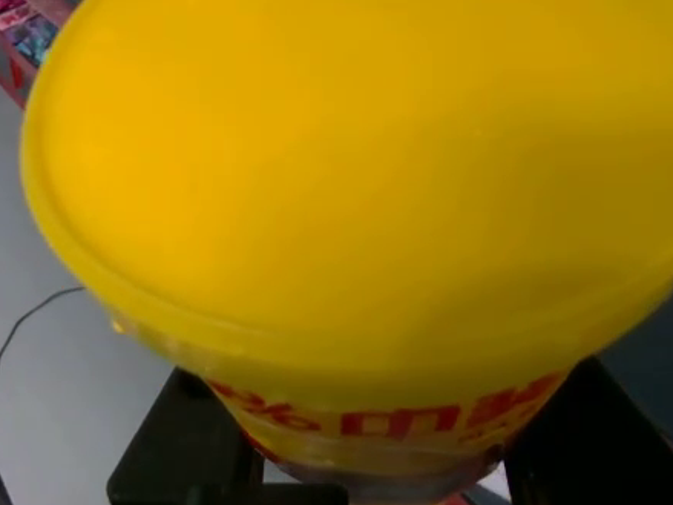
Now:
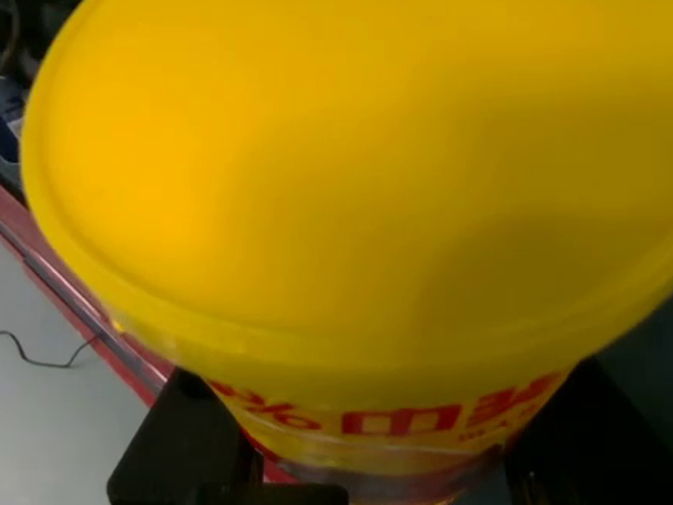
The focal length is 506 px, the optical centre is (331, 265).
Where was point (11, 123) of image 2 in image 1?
hidden
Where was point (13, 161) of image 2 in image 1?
hidden
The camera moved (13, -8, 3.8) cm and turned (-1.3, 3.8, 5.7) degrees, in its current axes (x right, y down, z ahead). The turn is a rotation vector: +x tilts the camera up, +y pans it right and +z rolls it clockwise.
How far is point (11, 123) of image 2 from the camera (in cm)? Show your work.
Match in image 1: hidden, so can't triangulate
Estimated depth: about 45.0 cm
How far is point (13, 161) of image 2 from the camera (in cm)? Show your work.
Match in image 1: hidden, so can't triangulate
Estimated depth: about 48.7 cm
